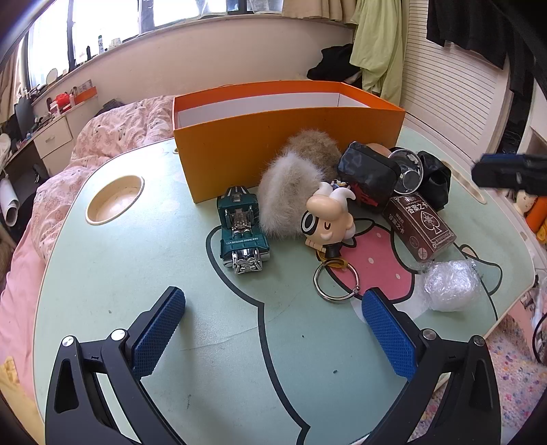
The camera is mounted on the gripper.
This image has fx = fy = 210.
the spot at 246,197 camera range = 0.144m.
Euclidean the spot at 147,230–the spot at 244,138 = 0.106m.
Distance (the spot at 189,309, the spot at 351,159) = 0.140m.
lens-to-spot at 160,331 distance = 0.079m.
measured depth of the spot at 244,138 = 0.144m.
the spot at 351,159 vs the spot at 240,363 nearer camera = The spot at 240,363.
